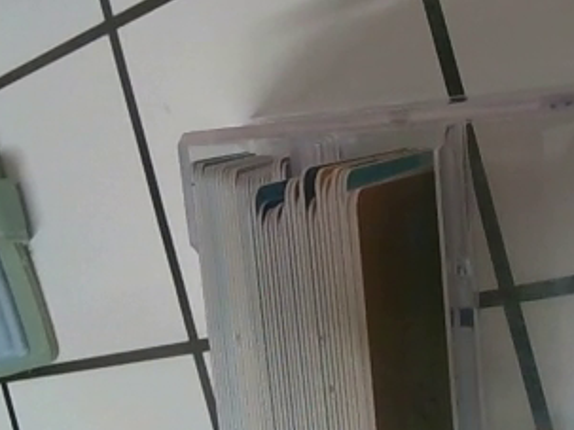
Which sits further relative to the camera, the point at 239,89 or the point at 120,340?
the point at 120,340

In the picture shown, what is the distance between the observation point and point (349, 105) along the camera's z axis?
0.186 metres

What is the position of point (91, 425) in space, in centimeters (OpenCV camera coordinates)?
(-6.6, 7.2, 26.0)

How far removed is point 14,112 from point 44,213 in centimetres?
3.6

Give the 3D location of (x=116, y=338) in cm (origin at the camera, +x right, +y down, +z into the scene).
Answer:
(-5.5, 4.0, 24.7)

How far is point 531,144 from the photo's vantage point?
0.162 metres

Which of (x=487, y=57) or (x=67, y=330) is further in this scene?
(x=67, y=330)

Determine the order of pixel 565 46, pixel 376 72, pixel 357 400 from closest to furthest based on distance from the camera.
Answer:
pixel 357 400
pixel 565 46
pixel 376 72

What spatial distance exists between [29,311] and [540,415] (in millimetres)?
176

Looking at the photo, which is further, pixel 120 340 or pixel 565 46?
pixel 120 340

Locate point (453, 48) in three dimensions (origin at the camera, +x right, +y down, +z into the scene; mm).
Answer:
(38, -38, 169)

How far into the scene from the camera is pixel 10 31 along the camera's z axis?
0.832ft

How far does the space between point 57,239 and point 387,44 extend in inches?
5.36

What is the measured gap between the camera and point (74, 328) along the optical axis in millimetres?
258

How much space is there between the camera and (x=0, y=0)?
10.01 inches

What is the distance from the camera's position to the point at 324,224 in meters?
0.117

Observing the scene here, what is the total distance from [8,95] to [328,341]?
186mm

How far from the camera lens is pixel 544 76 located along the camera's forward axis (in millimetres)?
158

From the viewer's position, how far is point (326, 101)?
19.0cm

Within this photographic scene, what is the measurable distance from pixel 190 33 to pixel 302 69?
39 mm

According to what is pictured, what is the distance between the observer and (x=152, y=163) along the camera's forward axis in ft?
0.744

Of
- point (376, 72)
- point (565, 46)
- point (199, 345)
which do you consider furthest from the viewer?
point (199, 345)
